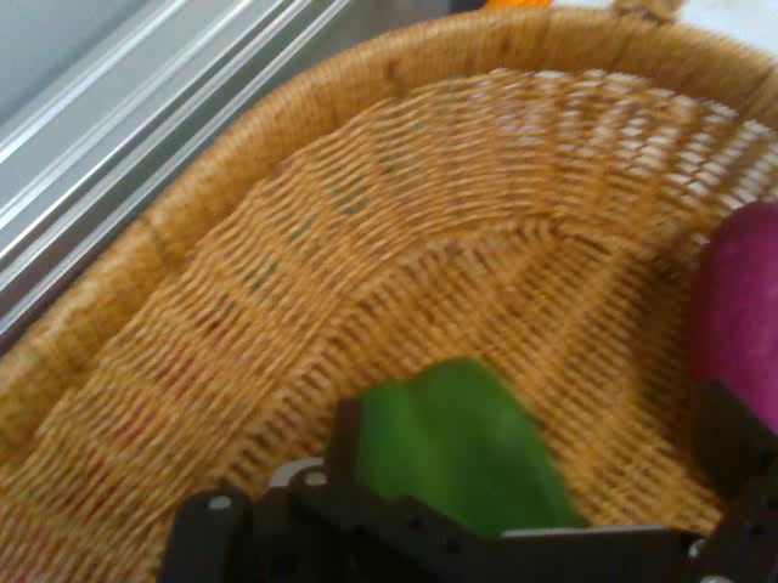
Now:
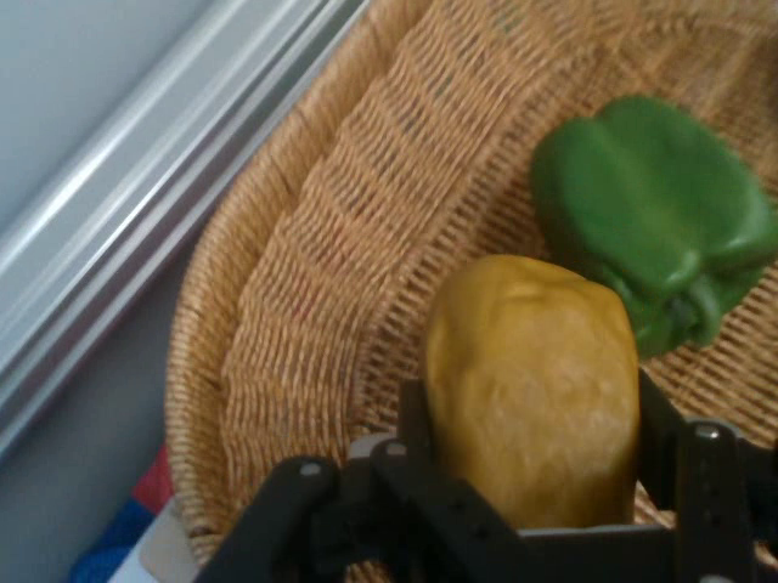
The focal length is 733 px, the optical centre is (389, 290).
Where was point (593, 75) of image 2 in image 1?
[441, 279]
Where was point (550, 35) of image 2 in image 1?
[399, 223]
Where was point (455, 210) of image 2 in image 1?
[255, 439]
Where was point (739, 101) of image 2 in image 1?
[599, 332]
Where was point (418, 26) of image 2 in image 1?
[232, 210]
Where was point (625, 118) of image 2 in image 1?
[449, 395]
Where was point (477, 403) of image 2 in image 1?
out of view
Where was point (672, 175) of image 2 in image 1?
[494, 491]
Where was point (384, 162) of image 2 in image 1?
[172, 372]
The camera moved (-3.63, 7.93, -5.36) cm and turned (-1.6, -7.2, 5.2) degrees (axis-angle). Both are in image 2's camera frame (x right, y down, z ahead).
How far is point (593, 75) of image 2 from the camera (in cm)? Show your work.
Same point in image 1: (441, 279)
Lens distortion: small
With the camera's turn undone = (441, 279) rotated by (1.6, 7.2, -5.2) degrees = (533, 249)
Disparity in y = 249 - 75 = 174 px
Pixels from centre = 249 - 290 = -41 px
Depth = (focal length * move down - pixels from centre * move ahead) / disparity = (733 * 7.93 - (-41) * (-5.36)) / 174 = (5812.69 - 219.76) / 174 = 5592.93 / 174 = 32.1 cm
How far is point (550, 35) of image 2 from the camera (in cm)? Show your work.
Same point in image 1: (399, 223)
Lens distortion: small
With the camera's turn undone = (399, 223) rotated by (1.6, 7.2, -5.2) degrees = (485, 197)
Disparity in y = 197 - 35 = 162 px
Pixels from centre = 197 - 290 = -93 px
Depth = (focal length * move down - pixels from centre * move ahead) / disparity = (733 * 7.93 - (-93) * (-5.36)) / 162 = (5812.69 - 498.48) / 162 = 5314.21 / 162 = 32.8 cm
